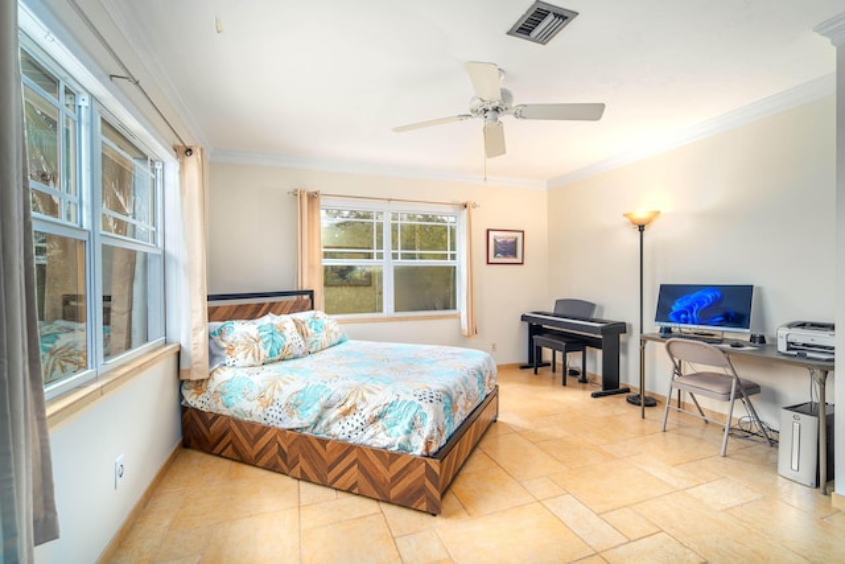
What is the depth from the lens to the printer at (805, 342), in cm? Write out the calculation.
Edge pixels: (776, 337), (834, 342)
Physical span parallel to the image plane ≈ 36.5 cm
Span in the image = √((834 − 776)² + (342 − 337)²) = 58 px
Focal length ≈ 390 px
Distance from the camera = focal length × physical span / span in the image = 390 × 36.5 / 58 = 245.4 cm
